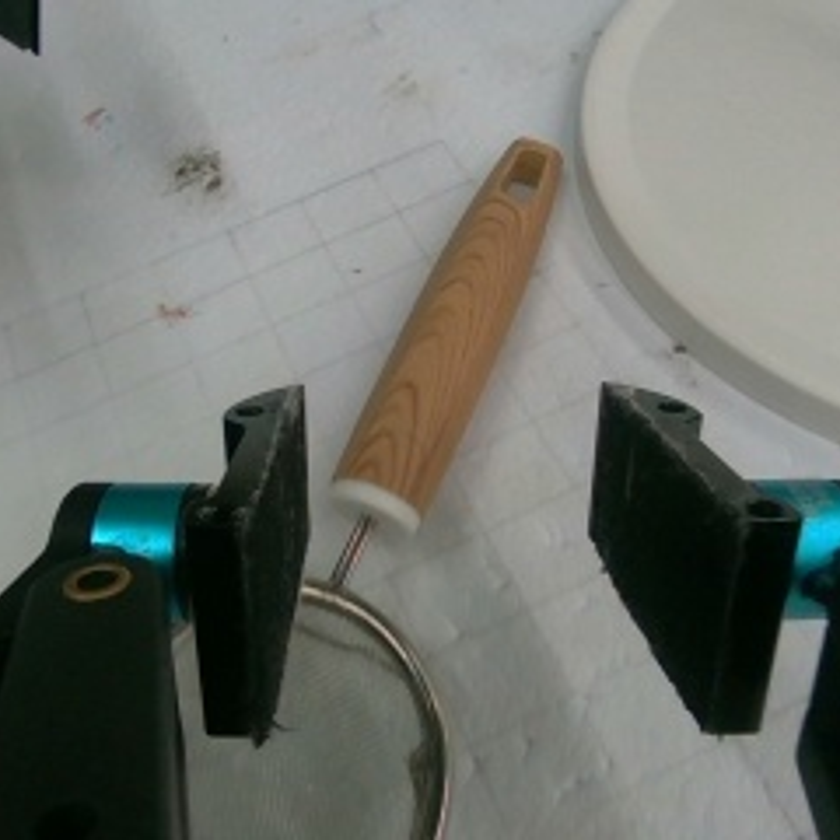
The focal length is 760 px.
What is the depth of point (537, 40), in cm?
25.0
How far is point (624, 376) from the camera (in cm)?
18.7
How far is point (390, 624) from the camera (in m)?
0.167
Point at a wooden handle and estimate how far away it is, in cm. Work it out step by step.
Pixel: (428, 390)
Edge pixels: (415, 311), (498, 349)
Apparent size = √((498 − 415)² + (349 − 311)²) = 91 px
Actual size ≈ 2.1 cm
Distance from the camera = focal length × actual size / apparent size = 760 × 2.1 / 91 = 17.5 cm
